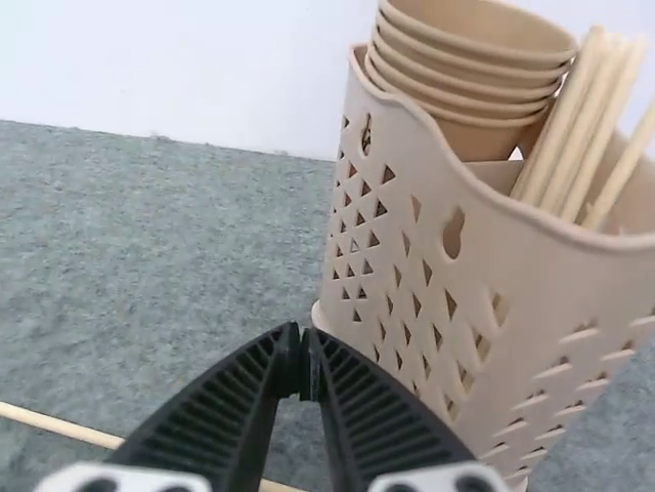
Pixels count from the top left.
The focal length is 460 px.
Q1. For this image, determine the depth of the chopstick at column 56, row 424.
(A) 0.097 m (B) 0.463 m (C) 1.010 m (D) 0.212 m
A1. D

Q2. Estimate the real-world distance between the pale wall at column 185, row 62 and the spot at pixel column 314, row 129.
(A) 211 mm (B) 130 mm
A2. B

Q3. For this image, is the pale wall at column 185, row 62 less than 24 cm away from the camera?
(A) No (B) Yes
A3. A

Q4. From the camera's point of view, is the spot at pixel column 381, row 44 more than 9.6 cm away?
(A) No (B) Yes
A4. B

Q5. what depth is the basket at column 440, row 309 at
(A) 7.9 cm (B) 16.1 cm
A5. B

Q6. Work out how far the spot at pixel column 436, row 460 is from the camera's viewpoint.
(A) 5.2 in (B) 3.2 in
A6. B

